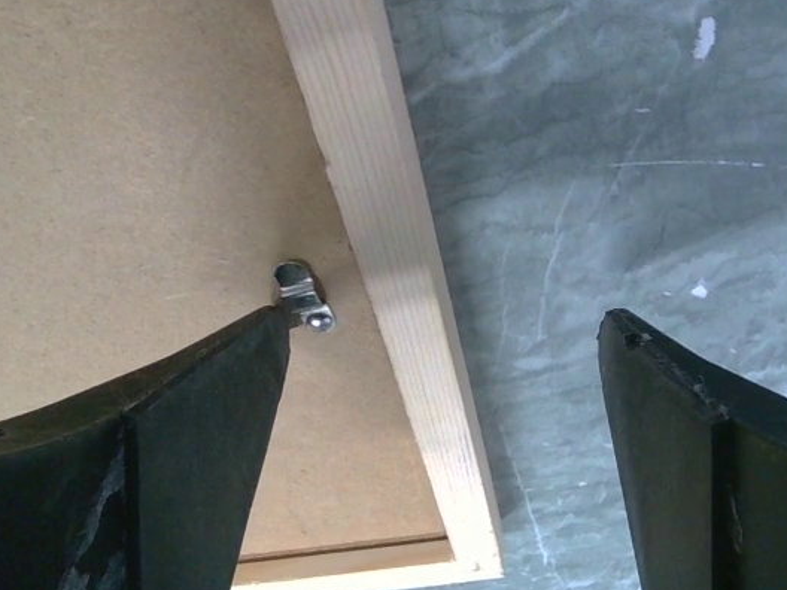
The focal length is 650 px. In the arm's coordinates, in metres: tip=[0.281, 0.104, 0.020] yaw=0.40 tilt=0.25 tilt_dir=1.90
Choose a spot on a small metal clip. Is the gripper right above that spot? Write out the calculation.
Small metal clip: at (300, 294)
Where the gripper would land: (443, 319)
Gap right in the image ≈ -0.032 m
Gap up in the image ≈ 0.006 m
Image right, in the arm's axes = (cos(yaw), sin(yaw)) = (cos(0.40), sin(0.40)) = (0.921, 0.389)
Image up, in the arm's axes = (-sin(yaw), cos(yaw)) = (-0.389, 0.921)
Move = gap right × image right + gap up × image up = -0.032 × (0.921, 0.389) + 0.006 × (-0.389, 0.921) = (-0.032, -0.007) m
Target = tip + move = (0.281, 0.104) + (-0.032, -0.007) = (0.249, 0.097) m
Length of the move = √((-0.032)² + (-0.007)²) = 0.033 m
Lined up (within 0.02 m)? 0.033 ≥ 0.02, so no
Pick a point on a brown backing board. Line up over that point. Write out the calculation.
Brown backing board: at (76, 188)
Where the gripper would land: (443, 319)
Gap right in the image ≈ -0.072 m
Gap up in the image ≈ 0.035 m
Image right, in the arm's axes = (cos(yaw), sin(yaw)) = (cos(0.40), sin(0.40)) = (0.921, 0.389)
Image up, in the arm's axes = (-sin(yaw), cos(yaw)) = (-0.389, 0.921)
Move = gap right × image right + gap up × image up = -0.072 × (0.921, 0.389) + 0.035 × (-0.389, 0.921) = (-0.080, 0.004) m
Target = tip + move = (0.281, 0.104) + (-0.080, 0.004) = (0.201, 0.108) m
Length of the move = √((-0.080)² + 0.004²) = 0.080 m
Already lined up (within 0.02 m)? 0.080 ≥ 0.02, so no
